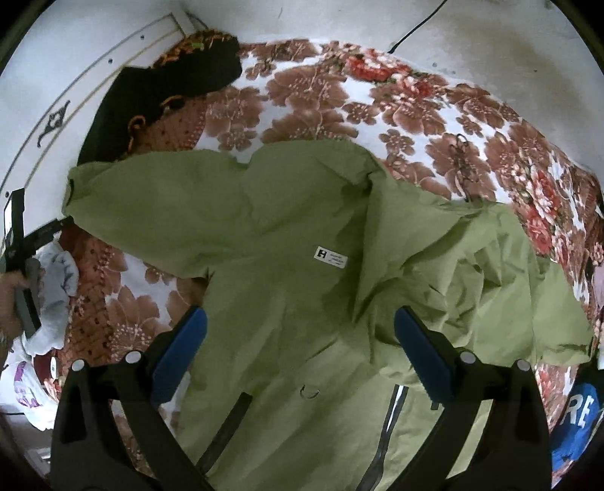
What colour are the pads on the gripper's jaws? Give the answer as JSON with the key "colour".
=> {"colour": "blue"}
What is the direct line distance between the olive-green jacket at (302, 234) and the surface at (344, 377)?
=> 8.7 inches
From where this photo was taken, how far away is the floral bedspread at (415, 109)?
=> 18.4 inches
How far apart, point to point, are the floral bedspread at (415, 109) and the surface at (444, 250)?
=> 15.9 inches
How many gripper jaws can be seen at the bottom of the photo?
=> Two jaws
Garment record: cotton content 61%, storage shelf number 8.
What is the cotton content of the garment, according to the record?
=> The garment's cotton content is 61%.
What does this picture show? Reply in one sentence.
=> A garment is spread out on a flower-patterned cloth, seen from above with a gripper's jaws in the foreground and part of a hand holding a device at the left edge.
